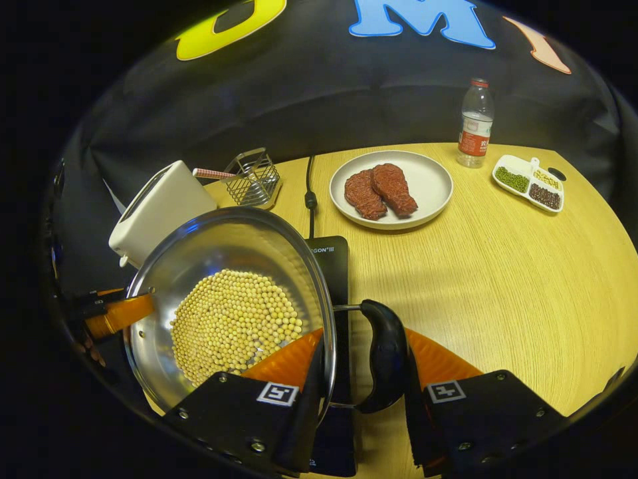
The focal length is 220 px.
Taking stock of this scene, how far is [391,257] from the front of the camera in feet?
0.924

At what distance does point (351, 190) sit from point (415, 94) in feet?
1.032

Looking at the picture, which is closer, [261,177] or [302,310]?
[302,310]

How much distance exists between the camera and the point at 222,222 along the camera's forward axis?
0.215 metres

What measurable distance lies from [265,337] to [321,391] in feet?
0.386

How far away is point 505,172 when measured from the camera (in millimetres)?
289

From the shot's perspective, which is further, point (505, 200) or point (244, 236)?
point (505, 200)

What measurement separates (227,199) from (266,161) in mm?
137

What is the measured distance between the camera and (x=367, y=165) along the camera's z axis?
1.323 feet

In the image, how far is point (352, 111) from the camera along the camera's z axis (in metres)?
0.402

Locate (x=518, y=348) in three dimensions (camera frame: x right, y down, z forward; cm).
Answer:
(22.7, 14.9, 13.4)

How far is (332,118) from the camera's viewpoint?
0.419 m

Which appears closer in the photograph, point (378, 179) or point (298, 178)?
point (378, 179)

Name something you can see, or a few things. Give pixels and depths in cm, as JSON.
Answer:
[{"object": "black loop handle", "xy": [387, 356], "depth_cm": 9.5}]

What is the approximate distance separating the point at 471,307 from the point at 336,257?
0.181 metres

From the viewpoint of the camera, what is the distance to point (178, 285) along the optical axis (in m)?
0.234

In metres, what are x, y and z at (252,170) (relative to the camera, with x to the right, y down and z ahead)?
(-0.125, -0.141, 0.361)

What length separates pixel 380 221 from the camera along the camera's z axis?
1.045 feet
